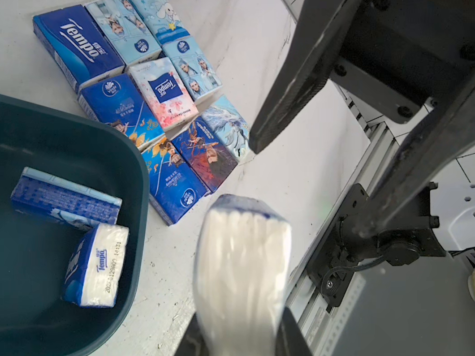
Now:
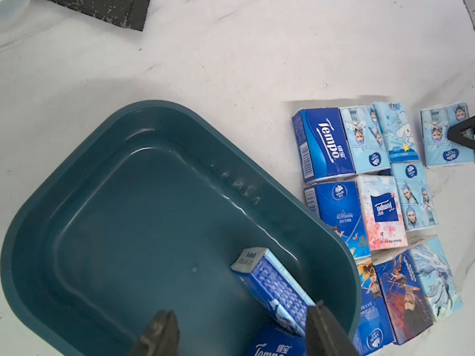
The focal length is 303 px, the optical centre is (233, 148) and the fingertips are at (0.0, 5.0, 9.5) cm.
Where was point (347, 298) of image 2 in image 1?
[136, 174]
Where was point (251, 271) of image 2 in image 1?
[13, 196]
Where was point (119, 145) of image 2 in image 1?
out of view
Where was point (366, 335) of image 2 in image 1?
[178, 198]
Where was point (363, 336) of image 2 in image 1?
[176, 201]
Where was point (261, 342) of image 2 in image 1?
[71, 255]
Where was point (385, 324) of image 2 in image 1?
[195, 182]
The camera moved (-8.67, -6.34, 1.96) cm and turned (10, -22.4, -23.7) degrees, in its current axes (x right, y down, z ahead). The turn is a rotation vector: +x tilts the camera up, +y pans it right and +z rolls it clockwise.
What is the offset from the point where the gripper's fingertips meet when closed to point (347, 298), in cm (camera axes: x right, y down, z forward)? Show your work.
In image 1: (136, 174)
Lens distortion: small
Corrected for the turn = (136, 174) rotated by (-10, 22.4, 23.7) degrees = (241, 208)
Shift in x = 241 - 347 = -106 px
Pixels from centre = 241 - 233 = 8 px
Depth = (focal length × move right - pixels from centre × move ahead) / shift = (303 × (-8.67) - 8 × 1.96) / (-106) = (-2627.01 - 15.68) / (-106) = -2642.69 / (-106) = 24.9 cm
Right of the camera ≈ 9.3 cm
Down from the camera ≈ 11.6 cm
From the fingertips = (right, down, depth) - fingertips = (9.3, 11.6, 24.9) - (0.0, 5.0, 9.5) = (9.3, 6.6, 15.4) cm
Would the fingertips close on that exact spot? no
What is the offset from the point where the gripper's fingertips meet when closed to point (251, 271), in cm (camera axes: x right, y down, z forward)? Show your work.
In image 1: (13, 196)
Lens distortion: small
Corrected for the turn = (13, 196) rotated by (-10, 22.4, 23.7) degrees = (145, 180)
Shift in x = 145 - 251 = -106 px
Pixels from centre = 145 - 233 = -88 px
Depth = (focal length × move right - pixels from centre × move ahead) / shift = (303 × (-8.67) - (-88) × 1.96) / (-106) = (-2627.01 - (-172.48)) / (-106) = -2454.53 / (-106) = 23.2 cm
Right of the camera ≈ 1.4 cm
Down from the camera ≈ 8.8 cm
From the fingertips = (right, down, depth) - fingertips = (1.4, 8.8, 23.2) - (0.0, 5.0, 9.5) = (1.4, 3.8, 13.7) cm
Would the fingertips close on that exact spot? no
